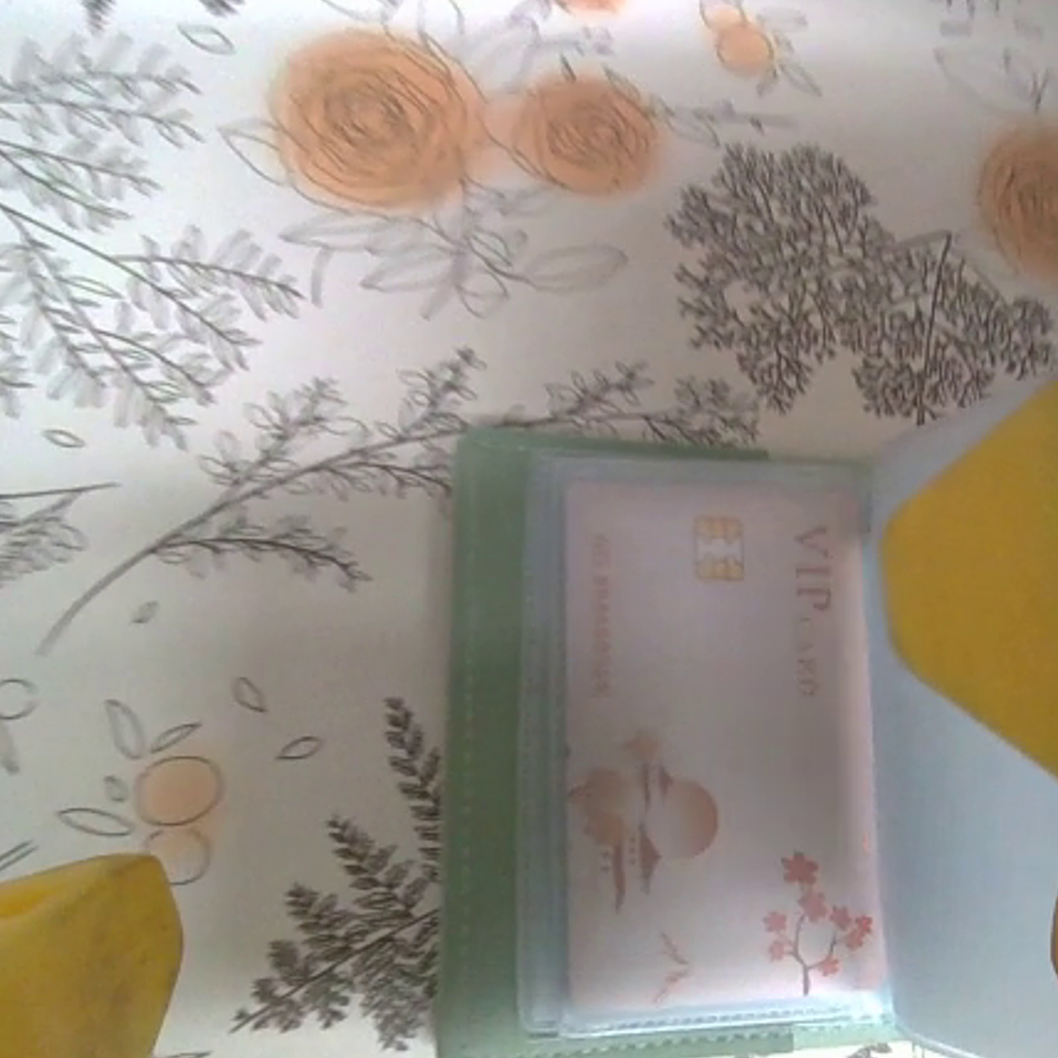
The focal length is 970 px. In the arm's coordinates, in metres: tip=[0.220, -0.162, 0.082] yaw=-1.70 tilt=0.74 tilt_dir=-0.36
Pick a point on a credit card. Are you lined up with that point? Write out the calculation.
Credit card: at (700, 713)
Where the gripper would land if lowered straight down: (566, 856)
Error right in the image ≈ 0.022 m
Error up in the image ≈ 0.023 m
Image right, in the arm's axes = (cos(yaw), sin(yaw)) = (cos(-1.70), sin(-1.70)) = (-0.129, -0.992)
Image up, in the arm's axes = (-sin(yaw), cos(yaw)) = (0.992, -0.129)
Move = error right · image right + error up · image up = 0.022 · (-0.129, -0.992) + 0.023 · (0.992, -0.129) = (0.020, -0.025) m
New position = tip + move = (0.220, -0.162) + (0.020, -0.025) = (0.240, -0.187) m
Length of the move = √(0.020² + (-0.025)²) = 0.032 m
Lined up (within 0.02 m)? 0.032 ≥ 0.02, so no
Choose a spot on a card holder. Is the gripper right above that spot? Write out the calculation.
Card holder: at (490, 762)
Where the gripper would land if lowered straight down: (566, 856)
Error right in the image ≈ -0.013 m
Error up in the image ≈ 0.015 m
Image right, in the arm's axes = (cos(yaw), sin(yaw)) = (cos(-1.70), sin(-1.70)) = (-0.129, -0.992)
Image up, in the arm's axes = (-sin(yaw), cos(yaw)) = (0.992, -0.129)
Move = error right · image right + error up · image up = -0.013 · (-0.129, -0.992) + 0.015 · (0.992, -0.129) = (0.017, 0.011) m
New position = tip + move = (0.220, -0.162) + (0.017, 0.011) = (0.237, -0.151) m
Length of the move = √(0.017² + 0.011²) = 0.02025 m
Lined up (within 0.02 m)? 0.02025 ≥ 0.02, so no
